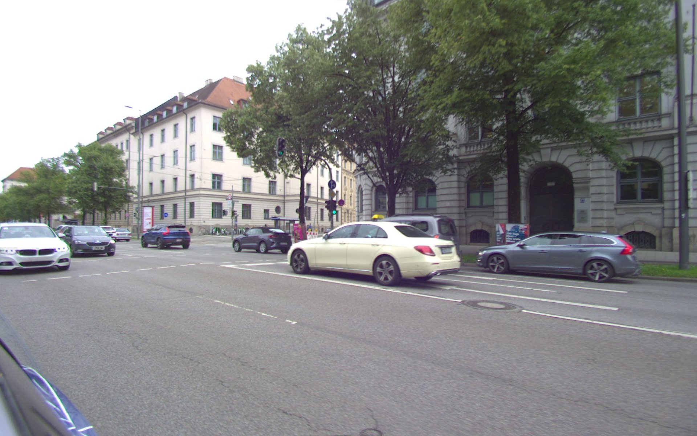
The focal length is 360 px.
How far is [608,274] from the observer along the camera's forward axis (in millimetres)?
10048

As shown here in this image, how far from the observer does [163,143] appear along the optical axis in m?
59.9

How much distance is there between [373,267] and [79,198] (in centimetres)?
5222

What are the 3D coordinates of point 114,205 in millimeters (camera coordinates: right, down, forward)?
(-32944, -1653, 52267)

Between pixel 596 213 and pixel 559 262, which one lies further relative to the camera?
pixel 596 213

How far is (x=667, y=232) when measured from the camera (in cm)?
1837

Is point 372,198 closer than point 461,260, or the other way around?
point 461,260

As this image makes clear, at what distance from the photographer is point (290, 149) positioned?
20.7 meters

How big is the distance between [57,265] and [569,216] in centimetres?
2514

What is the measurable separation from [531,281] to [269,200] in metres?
53.6

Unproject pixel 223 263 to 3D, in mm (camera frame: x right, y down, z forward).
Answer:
(-4336, 1660, 13121)

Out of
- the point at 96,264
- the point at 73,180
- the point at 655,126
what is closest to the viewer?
the point at 96,264

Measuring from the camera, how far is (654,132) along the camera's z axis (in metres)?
18.5

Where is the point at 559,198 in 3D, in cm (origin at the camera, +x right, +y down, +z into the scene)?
(1332, -110, 2223)

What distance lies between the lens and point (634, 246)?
9747 mm

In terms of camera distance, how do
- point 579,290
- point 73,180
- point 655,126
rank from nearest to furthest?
point 579,290 < point 655,126 < point 73,180

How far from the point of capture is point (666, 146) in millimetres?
18578

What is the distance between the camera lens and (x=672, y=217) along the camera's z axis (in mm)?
18332

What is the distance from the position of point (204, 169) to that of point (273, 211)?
43.9 ft

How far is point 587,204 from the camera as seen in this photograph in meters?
20.4

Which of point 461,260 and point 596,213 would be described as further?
point 596,213

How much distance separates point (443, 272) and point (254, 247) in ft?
50.2

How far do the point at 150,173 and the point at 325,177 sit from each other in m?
31.1
